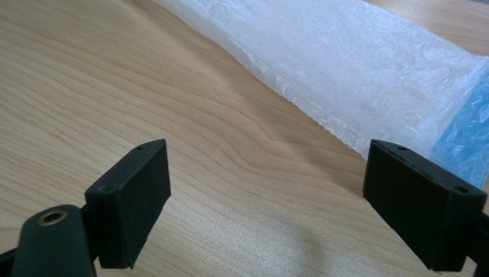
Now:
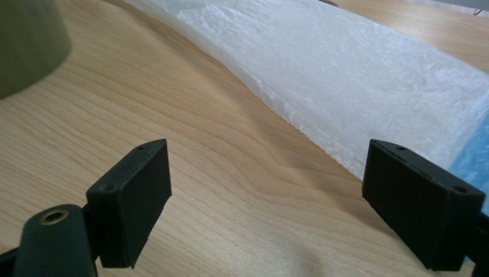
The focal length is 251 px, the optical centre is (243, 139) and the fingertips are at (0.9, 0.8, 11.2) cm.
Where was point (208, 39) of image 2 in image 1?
[196, 13]
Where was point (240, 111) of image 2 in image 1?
[230, 88]
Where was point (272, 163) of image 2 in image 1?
[264, 138]
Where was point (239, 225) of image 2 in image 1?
[230, 198]
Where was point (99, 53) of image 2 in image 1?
[80, 28]
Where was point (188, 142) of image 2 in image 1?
[177, 118]
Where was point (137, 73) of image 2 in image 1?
[122, 49]
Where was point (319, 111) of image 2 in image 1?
[311, 84]
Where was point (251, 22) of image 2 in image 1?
out of view
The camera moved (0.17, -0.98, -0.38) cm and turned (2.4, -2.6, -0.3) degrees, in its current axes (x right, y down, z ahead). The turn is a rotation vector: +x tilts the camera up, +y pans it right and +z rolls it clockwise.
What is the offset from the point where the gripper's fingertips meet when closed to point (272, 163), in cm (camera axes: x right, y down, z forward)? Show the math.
Match in image 1: (264, 138)
Lens distortion: small
Corrected for the turn = (264, 138) rotated by (-2.4, 2.6, 0.3) degrees = (276, 149)
Disparity in y = 149 − 163 = -14 px
Pixels from centre = 149 − 139 = 10 px
Depth = (focal length × move down − pixels from centre × move ahead) ÷ disparity = (251 × (-0.98) − 10 × (-0.38)) ÷ (-14) = (-245.98 − (-3.8)) ÷ (-14) = -242.18 ÷ (-14) = 17.3 cm
Right of the camera = (x − centre x) × depth ÷ focal length = (272 − 243) × 17.3 ÷ 251 = 2.0 cm
Down from the camera = (y − centre y) × depth ÷ focal length = (163 − 139) × 17.3 ÷ 251 = 1.7 cm
From the fingertips = (right, down, depth) − fingertips = (2.0, 1.7, 17.3) − (0.9, 0.8, 11.2) = (1.1, 0.9, 6.1) cm
Is that point where the fingertips would close? no
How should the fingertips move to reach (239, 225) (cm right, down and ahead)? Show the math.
Match in image 1: (230, 198)
Lens distortion: small
Corrected for the turn = (230, 198) rotated by (-2.4, 2.6, 0.3) degrees = (241, 209)
Disparity in y = 209 − 225 = -16 px
Pixels from centre = 209 − 139 = 70 px
Depth = (focal length × move down − pixels from centre × move ahead) ÷ disparity = (251 × (-0.98) − 70 × (-0.38)) ÷ (-16) = (-245.98 − (-26.6)) ÷ (-16) = -219.38 ÷ (-16) = 13.7 cm
Right of the camera = (x − centre x) × depth ÷ focal length = (239 − 243) × 13.7 ÷ 251 = -0.2 cm
Down from the camera = (y − centre y) × depth ÷ focal length = (225 − 139) × 13.7 ÷ 251 = 4.7 cm
From the fingertips = (right, down, depth) − fingertips = (-0.2, 4.7, 13.7) − (0.9, 0.8, 11.2) = (-1.1, 3.9, 2.5) cm
Is that point where the fingertips would close? no
